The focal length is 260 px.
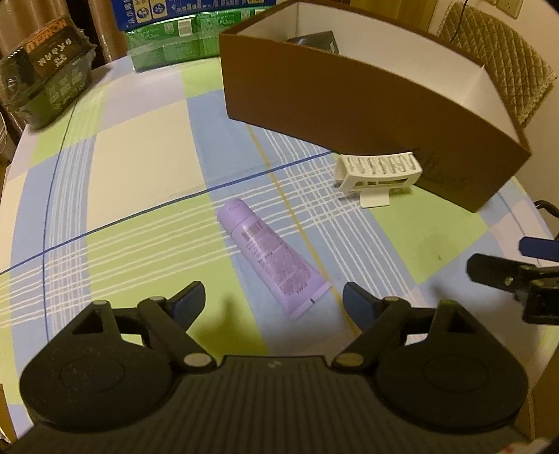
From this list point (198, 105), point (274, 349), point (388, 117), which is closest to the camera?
point (274, 349)

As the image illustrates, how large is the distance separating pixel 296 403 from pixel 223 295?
172 millimetres

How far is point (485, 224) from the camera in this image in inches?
9.85

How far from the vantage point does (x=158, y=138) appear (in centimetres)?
29.7

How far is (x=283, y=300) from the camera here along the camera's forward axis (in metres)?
0.206

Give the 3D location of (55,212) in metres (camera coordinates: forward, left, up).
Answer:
(0.240, 0.276, 0.014)

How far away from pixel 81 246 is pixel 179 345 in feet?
0.789

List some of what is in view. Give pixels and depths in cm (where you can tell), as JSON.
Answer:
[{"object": "white slotted plastic holder", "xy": [377, 175], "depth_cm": 22.6}, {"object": "purple tube", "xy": [271, 257], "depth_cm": 20.9}, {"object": "brown box", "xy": [367, 115], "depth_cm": 23.0}, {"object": "dark wrapped package", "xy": [42, 84]}]

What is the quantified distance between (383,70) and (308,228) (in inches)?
6.39

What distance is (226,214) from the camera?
8.68 inches

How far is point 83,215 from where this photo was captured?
0.790ft

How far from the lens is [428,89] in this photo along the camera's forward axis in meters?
0.175

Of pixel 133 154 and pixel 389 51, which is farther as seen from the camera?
pixel 389 51

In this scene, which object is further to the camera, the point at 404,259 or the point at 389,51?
the point at 389,51

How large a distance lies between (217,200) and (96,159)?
7.57 inches

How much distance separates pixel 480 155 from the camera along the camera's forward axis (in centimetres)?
19.4

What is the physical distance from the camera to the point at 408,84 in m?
0.181

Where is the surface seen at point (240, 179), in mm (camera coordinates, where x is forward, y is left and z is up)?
(270, 36, 46)
